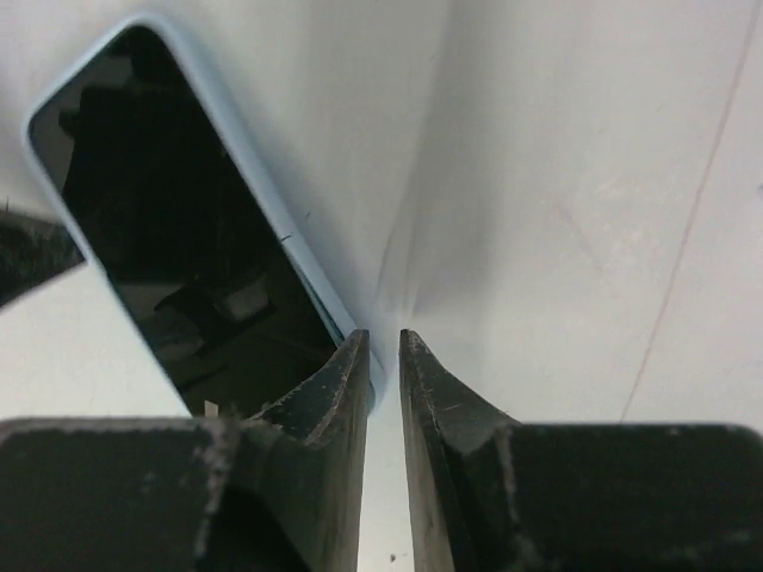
The phone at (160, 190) sideways from the fingers: how far?
From here, 76 mm left.
